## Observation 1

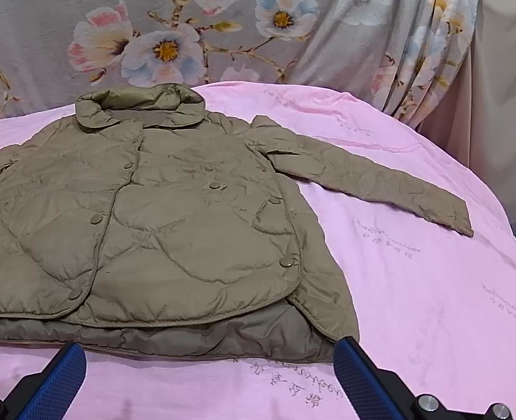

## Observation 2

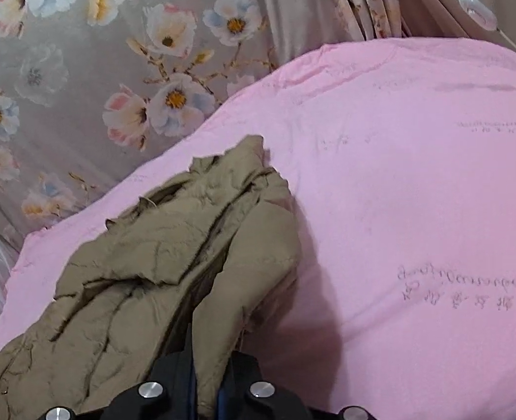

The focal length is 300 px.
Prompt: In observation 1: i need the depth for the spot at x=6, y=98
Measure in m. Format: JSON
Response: {"estimate_m": 0.594}

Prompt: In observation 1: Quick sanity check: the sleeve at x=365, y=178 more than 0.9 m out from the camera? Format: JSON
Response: {"estimate": false}

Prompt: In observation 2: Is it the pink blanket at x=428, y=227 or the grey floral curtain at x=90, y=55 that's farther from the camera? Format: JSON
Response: {"estimate": "grey floral curtain"}

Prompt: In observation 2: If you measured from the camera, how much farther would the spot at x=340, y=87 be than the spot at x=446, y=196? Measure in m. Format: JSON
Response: {"estimate_m": 0.396}

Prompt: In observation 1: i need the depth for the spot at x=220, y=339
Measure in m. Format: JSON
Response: {"estimate_m": 0.211}

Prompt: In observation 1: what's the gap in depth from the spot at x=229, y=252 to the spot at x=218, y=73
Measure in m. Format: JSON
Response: {"estimate_m": 0.493}

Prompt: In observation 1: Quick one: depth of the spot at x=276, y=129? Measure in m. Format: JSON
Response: {"estimate_m": 0.554}

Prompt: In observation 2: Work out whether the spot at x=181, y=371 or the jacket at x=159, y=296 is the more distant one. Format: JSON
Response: {"estimate": "jacket at x=159, y=296"}

